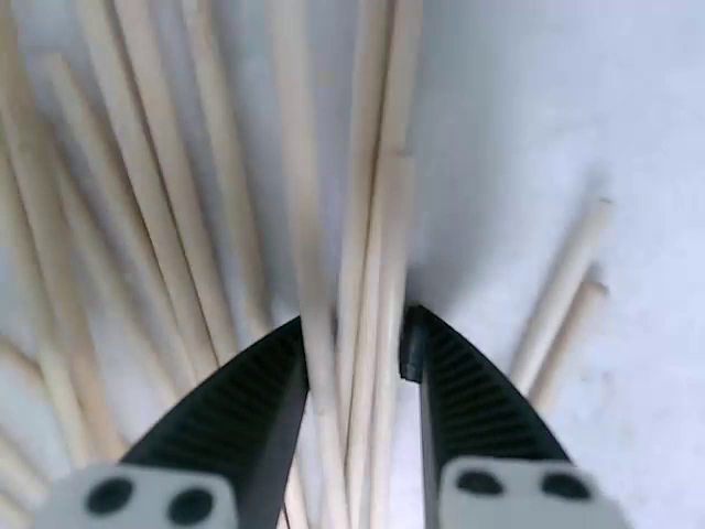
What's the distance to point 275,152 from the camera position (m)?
Roughly 0.109 meters
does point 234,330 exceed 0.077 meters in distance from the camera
Yes
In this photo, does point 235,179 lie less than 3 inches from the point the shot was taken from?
No
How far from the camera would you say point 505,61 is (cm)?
Roughly 10.3 centimeters
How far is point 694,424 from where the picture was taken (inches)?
Roughly 5.6 inches
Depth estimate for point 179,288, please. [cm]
Roughly 12.1 centimeters
